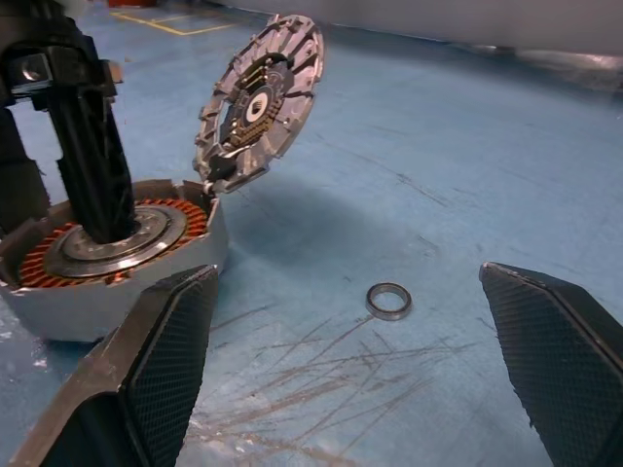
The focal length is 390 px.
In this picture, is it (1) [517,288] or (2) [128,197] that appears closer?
(1) [517,288]

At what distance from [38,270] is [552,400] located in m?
0.181

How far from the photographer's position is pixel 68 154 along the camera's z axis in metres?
0.148

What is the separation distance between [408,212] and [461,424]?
13.1cm

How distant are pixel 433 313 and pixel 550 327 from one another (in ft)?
0.336

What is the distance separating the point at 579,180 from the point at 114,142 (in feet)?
0.951

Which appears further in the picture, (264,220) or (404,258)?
(264,220)

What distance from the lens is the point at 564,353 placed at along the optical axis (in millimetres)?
71

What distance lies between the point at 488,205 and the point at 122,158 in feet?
0.691

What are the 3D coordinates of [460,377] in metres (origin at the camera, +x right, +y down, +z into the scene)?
(0.060, 0.055, 0.150)

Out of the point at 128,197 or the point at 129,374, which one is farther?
the point at 128,197

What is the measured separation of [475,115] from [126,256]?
33.2 centimetres

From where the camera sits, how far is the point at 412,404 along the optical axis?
0.468 feet

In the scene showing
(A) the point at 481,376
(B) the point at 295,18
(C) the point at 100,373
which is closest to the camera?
(C) the point at 100,373

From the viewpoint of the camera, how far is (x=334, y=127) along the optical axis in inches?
13.42

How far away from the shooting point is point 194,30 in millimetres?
734

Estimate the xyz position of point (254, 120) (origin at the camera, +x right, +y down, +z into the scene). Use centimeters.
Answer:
(-2.6, -5.7, 18.8)

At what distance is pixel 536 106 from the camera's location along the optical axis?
1.242 ft

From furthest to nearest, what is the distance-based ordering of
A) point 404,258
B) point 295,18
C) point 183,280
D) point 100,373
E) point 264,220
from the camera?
1. point 264,220
2. point 404,258
3. point 295,18
4. point 183,280
5. point 100,373

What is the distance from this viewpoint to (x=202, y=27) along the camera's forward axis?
2.458 ft

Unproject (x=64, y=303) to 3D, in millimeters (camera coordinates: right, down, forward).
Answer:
(-92, 25, 145)

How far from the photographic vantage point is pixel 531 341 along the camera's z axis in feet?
0.270

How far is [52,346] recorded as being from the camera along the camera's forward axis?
168 mm
